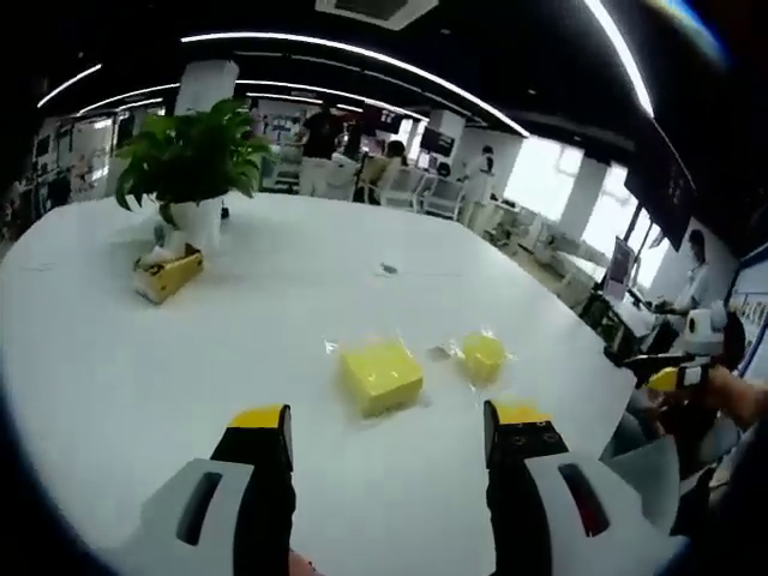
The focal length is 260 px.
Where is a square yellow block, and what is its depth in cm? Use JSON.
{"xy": [381, 373], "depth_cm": 29.3}
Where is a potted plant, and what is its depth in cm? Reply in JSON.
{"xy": [192, 162], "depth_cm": 30.2}
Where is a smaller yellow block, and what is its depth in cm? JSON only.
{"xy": [483, 355], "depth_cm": 38.0}
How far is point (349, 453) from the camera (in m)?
0.232
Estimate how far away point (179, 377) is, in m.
0.221
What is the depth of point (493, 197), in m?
4.477
